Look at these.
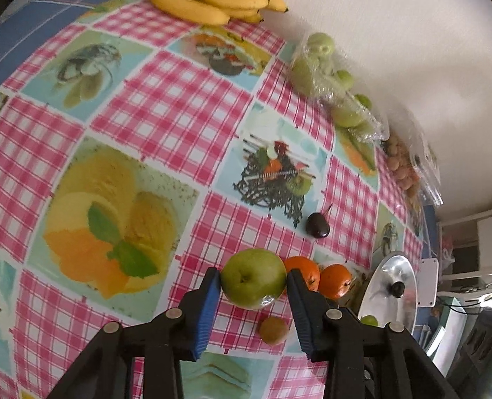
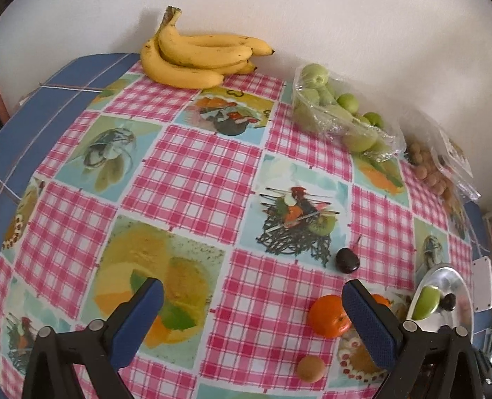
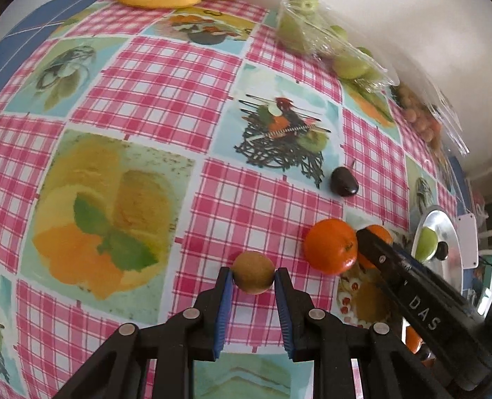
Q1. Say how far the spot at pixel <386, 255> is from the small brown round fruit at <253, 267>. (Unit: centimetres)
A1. 8.9 cm

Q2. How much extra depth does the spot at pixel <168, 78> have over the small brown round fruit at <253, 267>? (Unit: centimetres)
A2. 4.3 cm

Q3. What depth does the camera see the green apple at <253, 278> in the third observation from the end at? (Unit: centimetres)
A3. 10.6 cm

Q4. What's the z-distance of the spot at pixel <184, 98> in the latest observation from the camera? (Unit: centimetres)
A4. 16.0 cm

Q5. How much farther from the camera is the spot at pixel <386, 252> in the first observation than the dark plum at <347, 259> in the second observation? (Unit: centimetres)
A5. 10.3 cm

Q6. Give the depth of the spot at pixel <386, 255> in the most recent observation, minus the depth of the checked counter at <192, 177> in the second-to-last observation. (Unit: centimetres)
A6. -10.8 cm

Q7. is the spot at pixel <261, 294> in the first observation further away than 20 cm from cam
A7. no

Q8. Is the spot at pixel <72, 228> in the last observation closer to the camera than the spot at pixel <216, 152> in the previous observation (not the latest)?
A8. yes

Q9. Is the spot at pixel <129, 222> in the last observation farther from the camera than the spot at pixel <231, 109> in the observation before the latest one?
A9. no

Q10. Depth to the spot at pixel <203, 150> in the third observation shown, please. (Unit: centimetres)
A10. 15.3 cm

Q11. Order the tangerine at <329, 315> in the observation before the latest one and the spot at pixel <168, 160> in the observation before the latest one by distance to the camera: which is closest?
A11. the tangerine at <329, 315> in the observation before the latest one

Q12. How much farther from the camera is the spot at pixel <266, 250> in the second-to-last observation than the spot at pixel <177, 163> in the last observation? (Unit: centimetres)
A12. 5.8 cm

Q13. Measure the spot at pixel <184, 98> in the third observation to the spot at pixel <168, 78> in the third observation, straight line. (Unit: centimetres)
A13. 3.1 cm

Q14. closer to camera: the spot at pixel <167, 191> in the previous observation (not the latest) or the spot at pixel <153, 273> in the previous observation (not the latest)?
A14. the spot at pixel <153, 273> in the previous observation (not the latest)

